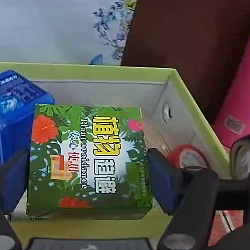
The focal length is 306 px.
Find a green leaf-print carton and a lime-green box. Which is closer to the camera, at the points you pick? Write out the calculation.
Green leaf-print carton: pixel (89, 160), depth ≈ 13.5 cm
Lime-green box: pixel (191, 106), depth ≈ 29.3 cm
Compare the depths: 13.5 < 29.3
Answer: green leaf-print carton
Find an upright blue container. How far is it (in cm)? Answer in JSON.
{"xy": [2, 114], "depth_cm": 20.3}
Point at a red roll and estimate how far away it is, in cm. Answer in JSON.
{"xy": [187, 157], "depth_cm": 25.1}
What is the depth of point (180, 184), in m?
0.101
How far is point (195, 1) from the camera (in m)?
0.297
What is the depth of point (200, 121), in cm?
27.7
